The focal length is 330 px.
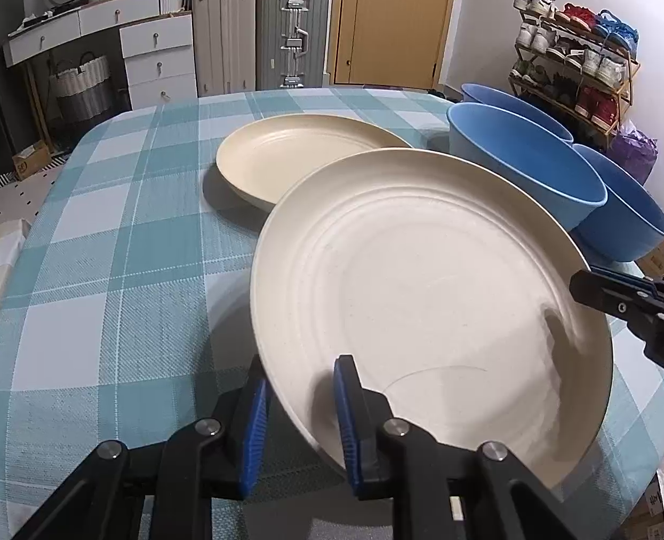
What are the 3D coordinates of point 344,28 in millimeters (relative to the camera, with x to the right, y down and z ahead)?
(154, -1976, 2144)

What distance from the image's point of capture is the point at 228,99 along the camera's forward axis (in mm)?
542

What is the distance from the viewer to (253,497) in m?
0.143

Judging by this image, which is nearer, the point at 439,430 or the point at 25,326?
the point at 439,430

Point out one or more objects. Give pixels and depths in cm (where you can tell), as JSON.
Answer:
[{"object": "checked tablecloth", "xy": [109, 264], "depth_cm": 24.0}, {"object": "cream plate", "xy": [420, 286], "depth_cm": 18.3}, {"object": "shoe rack", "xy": [579, 55]}]

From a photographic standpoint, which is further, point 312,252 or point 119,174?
point 119,174

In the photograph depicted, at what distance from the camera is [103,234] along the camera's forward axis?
0.265 metres

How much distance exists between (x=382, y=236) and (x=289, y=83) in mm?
1878

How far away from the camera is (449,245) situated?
199 millimetres

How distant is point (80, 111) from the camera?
134.9cm

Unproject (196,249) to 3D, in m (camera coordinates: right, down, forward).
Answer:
(-0.116, -0.018, 0.264)

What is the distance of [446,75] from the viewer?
8.882 feet

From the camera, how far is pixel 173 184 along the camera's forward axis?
1.082 feet

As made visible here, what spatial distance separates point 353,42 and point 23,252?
282.0 centimetres

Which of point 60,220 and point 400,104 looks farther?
point 400,104

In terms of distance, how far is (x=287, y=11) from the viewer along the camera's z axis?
1.351m

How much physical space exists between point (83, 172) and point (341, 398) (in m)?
0.459

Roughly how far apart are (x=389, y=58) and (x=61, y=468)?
3.148m
